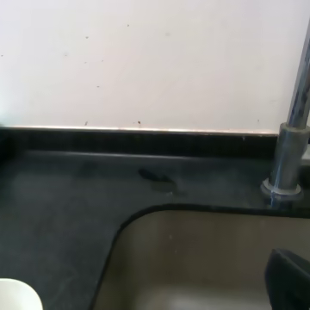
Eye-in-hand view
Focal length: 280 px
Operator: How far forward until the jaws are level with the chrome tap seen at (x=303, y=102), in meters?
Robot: 0.276m
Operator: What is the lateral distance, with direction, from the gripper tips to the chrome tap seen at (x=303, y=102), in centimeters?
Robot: right: 21.2cm
